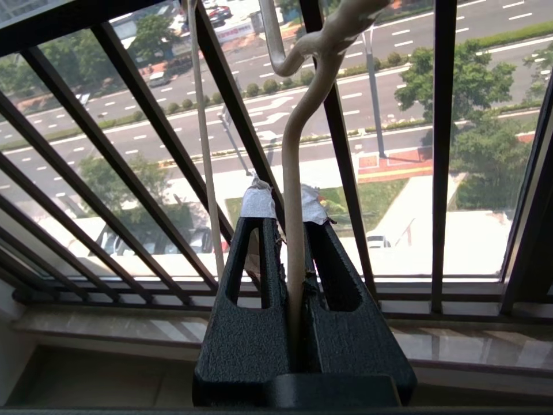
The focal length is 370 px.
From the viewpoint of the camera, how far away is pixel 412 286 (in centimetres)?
89.8

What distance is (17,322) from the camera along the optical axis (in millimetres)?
1390

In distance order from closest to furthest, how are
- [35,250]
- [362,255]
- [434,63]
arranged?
[434,63]
[362,255]
[35,250]

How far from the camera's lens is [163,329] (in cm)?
114.3

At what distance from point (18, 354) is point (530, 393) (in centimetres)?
174.1

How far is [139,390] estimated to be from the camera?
1339mm

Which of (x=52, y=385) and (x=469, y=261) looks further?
(x=52, y=385)

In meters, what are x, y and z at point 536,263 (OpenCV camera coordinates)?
(0.484, 0.104, 0.729)

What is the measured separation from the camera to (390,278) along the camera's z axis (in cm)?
91.5

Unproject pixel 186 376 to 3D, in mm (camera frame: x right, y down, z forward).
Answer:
(-325, 609, 1318)

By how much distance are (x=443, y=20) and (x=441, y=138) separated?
18.1 cm

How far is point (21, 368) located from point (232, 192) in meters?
1.37

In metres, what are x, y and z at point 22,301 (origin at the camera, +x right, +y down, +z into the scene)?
(-1.009, 0.375, 1.397)

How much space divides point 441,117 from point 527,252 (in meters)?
0.34

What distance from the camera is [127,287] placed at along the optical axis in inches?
48.01

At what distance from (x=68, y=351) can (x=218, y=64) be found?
5.212 feet

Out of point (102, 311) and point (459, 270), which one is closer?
point (459, 270)

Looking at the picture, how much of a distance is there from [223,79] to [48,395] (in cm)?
159.0

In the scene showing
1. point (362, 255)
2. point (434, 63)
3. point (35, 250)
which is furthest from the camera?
point (35, 250)

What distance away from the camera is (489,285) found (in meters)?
0.86

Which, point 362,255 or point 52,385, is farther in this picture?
point 52,385

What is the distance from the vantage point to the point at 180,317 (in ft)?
3.78

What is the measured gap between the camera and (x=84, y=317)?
1.29 m
